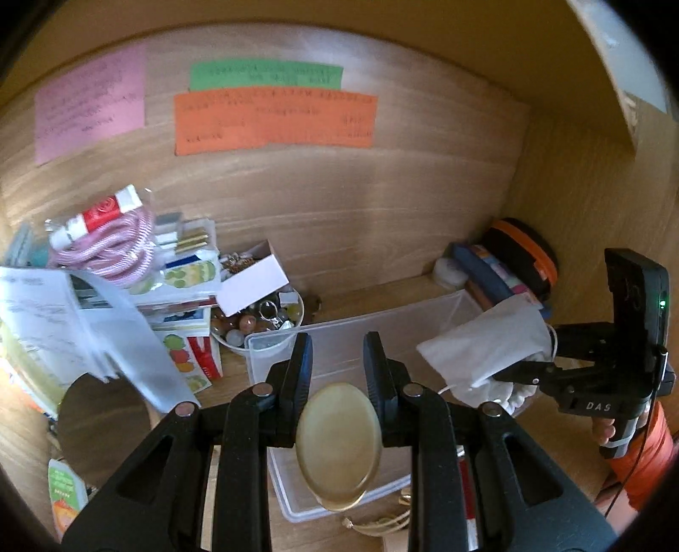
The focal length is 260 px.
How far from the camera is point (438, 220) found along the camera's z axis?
39.0 centimetres

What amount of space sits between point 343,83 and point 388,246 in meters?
0.236

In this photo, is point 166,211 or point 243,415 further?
point 166,211

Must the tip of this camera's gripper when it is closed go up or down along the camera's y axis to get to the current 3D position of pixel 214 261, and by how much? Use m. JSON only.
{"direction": "up", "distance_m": 0.047}

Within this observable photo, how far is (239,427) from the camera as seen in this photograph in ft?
0.195

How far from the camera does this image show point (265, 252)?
0.930ft

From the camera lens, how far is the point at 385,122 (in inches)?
10.23

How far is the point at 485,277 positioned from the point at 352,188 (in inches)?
10.01

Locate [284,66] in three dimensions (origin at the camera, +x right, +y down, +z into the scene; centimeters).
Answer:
(-5.2, -19.6, 18.2)

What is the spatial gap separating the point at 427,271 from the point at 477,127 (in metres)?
0.265

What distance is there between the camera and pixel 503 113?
0.980ft

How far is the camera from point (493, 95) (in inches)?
10.77

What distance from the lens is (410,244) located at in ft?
1.303

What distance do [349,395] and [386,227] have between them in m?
0.302

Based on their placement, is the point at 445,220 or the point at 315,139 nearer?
the point at 315,139

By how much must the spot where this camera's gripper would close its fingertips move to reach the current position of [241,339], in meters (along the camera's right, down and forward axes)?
(-0.097, 0.028, 0.110)

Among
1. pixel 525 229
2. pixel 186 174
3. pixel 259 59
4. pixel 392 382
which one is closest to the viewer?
pixel 392 382

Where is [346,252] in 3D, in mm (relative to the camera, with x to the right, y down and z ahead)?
(8, -32, 354)

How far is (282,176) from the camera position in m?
0.257

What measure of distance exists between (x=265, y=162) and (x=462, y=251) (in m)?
0.344

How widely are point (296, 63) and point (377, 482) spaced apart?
399 millimetres

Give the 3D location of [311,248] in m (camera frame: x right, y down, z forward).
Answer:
(-0.036, -0.035, 0.328)

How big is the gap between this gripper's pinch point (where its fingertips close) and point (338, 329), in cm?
12.1

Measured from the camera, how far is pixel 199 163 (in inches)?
8.28

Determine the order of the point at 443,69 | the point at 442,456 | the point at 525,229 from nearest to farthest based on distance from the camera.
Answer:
the point at 442,456 → the point at 443,69 → the point at 525,229

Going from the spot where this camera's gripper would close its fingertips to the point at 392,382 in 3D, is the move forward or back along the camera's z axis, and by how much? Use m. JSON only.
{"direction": "back", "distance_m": 0.047}
